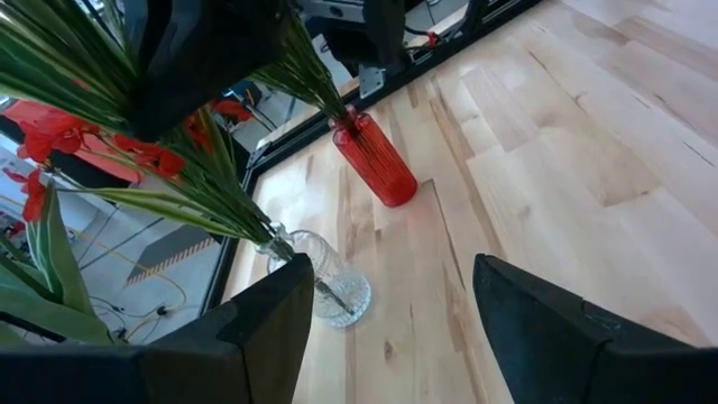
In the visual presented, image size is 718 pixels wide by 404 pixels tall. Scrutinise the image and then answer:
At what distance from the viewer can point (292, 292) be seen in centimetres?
8.3

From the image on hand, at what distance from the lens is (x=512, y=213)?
0.35 meters

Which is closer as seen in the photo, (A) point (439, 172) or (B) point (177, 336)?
(B) point (177, 336)

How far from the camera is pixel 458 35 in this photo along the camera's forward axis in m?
0.61

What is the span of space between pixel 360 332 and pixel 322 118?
0.49 meters

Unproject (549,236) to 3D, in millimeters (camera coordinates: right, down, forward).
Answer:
(161, 26, 313)

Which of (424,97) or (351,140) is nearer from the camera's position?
(351,140)

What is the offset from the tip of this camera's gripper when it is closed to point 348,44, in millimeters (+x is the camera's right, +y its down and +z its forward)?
(-17, -97, 67)

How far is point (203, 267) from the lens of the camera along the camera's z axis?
2641 millimetres

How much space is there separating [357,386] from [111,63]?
29.9 cm

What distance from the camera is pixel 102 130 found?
0.21 m

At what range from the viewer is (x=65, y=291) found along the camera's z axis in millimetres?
204

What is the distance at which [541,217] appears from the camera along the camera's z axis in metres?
0.33

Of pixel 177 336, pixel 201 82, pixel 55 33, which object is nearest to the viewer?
pixel 177 336

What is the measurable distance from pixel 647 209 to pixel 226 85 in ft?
1.03

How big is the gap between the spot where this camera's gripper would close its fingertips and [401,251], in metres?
0.29

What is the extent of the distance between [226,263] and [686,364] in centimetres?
61.3

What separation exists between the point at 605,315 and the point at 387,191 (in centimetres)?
35.7

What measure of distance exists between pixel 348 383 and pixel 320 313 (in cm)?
7.0

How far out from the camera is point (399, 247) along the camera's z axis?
408mm

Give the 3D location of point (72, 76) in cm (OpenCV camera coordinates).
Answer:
(-11.1, -4.9, 13.8)

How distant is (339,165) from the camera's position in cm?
60.7

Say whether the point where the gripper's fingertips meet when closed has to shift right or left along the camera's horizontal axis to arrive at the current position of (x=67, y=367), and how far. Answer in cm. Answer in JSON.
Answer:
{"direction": "left", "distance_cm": 3.9}

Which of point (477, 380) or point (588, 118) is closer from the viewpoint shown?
point (477, 380)

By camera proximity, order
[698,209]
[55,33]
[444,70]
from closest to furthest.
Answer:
[55,33] → [698,209] → [444,70]

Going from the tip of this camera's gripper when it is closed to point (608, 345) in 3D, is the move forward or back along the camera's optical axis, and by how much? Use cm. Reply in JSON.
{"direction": "back", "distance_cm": 5.2}

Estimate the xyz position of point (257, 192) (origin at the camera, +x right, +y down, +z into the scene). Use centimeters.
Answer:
(-21.0, -2.6, 73.0)
